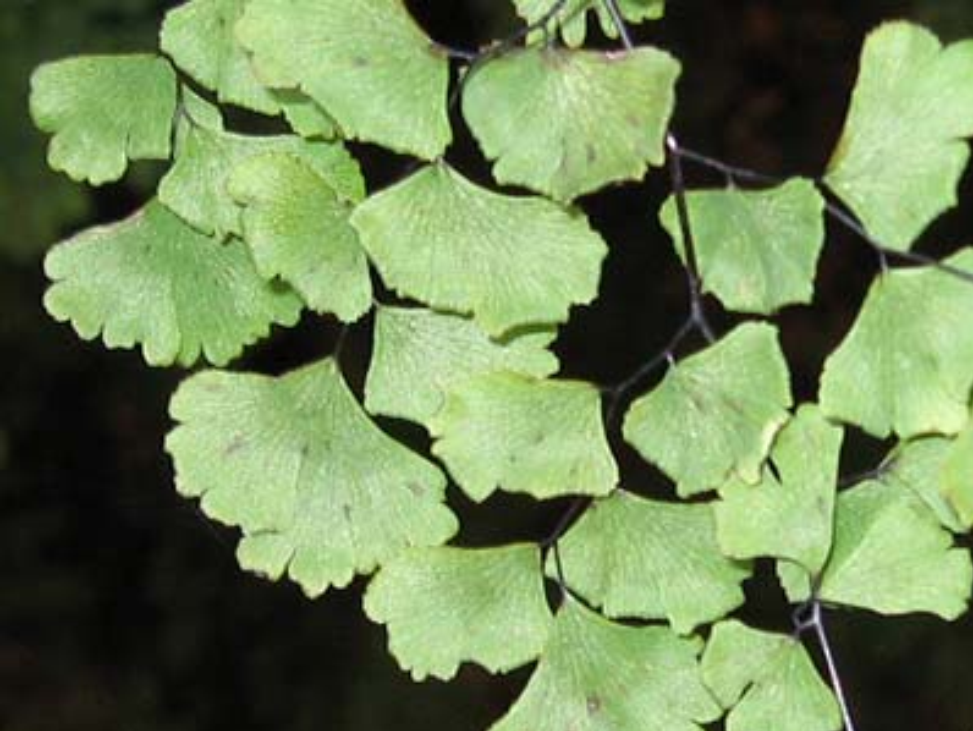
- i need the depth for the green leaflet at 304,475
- 7 inches
